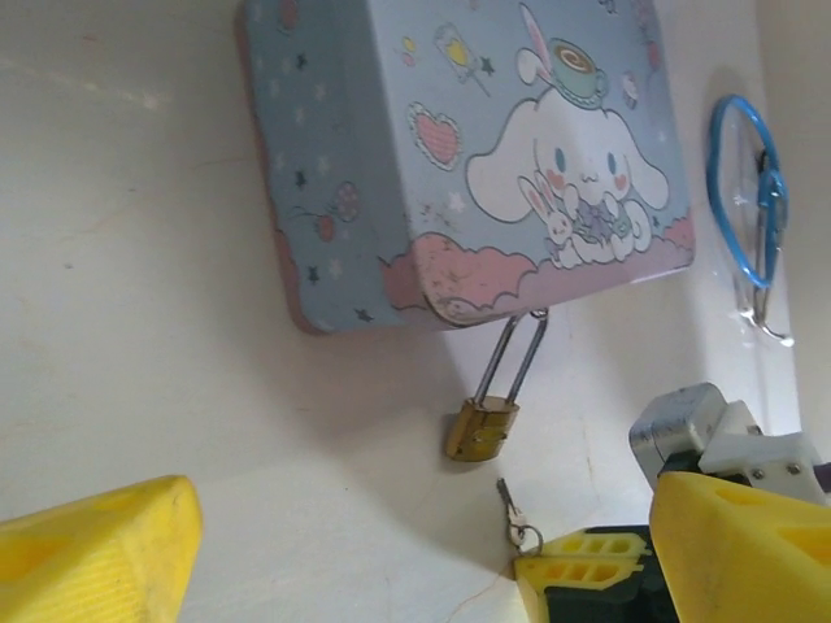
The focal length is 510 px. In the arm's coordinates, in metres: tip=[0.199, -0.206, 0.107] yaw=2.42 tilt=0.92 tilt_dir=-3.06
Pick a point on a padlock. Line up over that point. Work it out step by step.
Padlock: at (486, 418)
Going straight down, the gripper lands at: (229, 457)
Gap right in the image ≈ 0.097 m
Gap up in the image ≈ 0.009 m
Image right, in the arm's axes = (cos(yaw), sin(yaw)) = (cos(2.42), sin(2.42)) = (-0.751, 0.661)
Image up, in the arm's axes = (-sin(yaw), cos(yaw)) = (-0.661, -0.751)
Move = gap right * image right + gap up * image up = 0.097 * (-0.751, 0.661) + 0.009 * (-0.661, -0.751) = (-0.079, 0.057) m
New position = tip + move = (0.199, -0.206) + (-0.079, 0.057) = (0.120, -0.149) m
Length of the move = sqrt((-0.079)^2 + 0.057^2) = 0.097 m
Lined up already (within 0.02 m)? 0.097 >= 0.02, so no
